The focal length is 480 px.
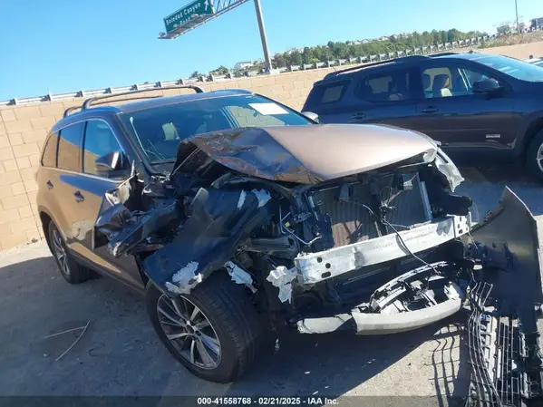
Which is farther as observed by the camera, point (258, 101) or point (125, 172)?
point (258, 101)

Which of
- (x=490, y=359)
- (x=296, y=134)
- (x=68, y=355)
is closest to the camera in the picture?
(x=490, y=359)

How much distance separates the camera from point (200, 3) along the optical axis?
86.4 ft

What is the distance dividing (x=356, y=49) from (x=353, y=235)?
5886 centimetres

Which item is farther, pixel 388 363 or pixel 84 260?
pixel 84 260

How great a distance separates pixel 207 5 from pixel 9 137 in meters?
20.7

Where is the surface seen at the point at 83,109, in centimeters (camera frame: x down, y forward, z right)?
(-93, 475, -184)

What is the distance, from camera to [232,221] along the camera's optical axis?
2771mm

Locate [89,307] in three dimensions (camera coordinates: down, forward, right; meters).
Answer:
(1.03, 4.79, -1.81)

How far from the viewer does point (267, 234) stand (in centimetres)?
283

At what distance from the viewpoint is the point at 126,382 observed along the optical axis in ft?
11.2

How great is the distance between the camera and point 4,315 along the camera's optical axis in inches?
197

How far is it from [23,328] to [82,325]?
0.67 meters

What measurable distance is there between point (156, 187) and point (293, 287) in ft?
4.25

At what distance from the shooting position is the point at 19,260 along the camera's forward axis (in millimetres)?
7008

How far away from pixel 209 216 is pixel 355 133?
1.13 m

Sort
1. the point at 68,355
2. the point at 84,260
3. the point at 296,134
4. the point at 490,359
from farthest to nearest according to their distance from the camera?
the point at 84,260 → the point at 68,355 → the point at 296,134 → the point at 490,359

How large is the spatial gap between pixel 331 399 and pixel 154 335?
5.59 feet

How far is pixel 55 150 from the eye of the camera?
5.20 m

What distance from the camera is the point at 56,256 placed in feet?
18.6

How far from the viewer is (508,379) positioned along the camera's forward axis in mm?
2530

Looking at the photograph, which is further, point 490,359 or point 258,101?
point 258,101

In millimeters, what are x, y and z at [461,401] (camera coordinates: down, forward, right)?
(1098, 2687, 1058)
